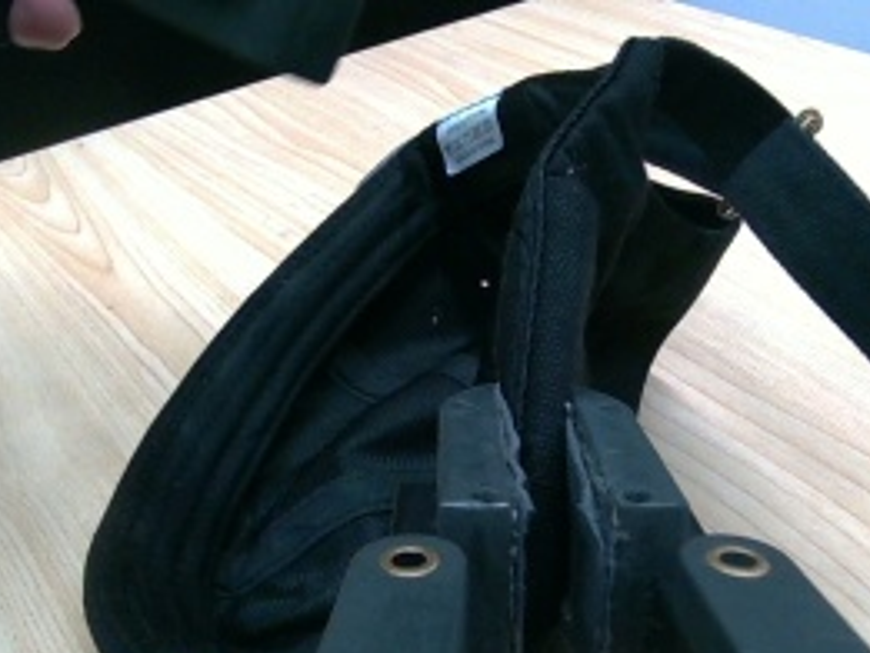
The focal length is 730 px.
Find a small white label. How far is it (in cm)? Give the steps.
Location: (471, 138)
Edge pixels: (442, 151), (498, 122)
Span in the image = sqrt((498 - 442)^2 + (151 - 122)^2) = 63 px
Physical span: about 2.0 cm
Depth = focal length * physical span / span in the image = 730 * 2.0 / 63 = 23.2 cm
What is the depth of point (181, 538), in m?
0.179
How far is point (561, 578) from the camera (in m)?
0.093
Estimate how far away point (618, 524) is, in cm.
7.7
